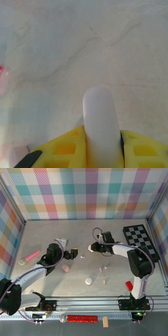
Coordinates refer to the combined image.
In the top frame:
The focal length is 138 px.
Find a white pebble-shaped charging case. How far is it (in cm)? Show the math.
Position in the image: (99, 115)
Edge pixels: (84, 129), (119, 126)
Size in the image = √((119 − 84)² + (129 − 126)²) = 35 px
Physical size ≈ 2.0 cm
Depth = focal length × physical size / size in the image = 138 × 2.0 / 35 = 7.9 cm
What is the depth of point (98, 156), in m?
0.070
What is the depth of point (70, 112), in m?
0.194
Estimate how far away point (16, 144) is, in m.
0.300
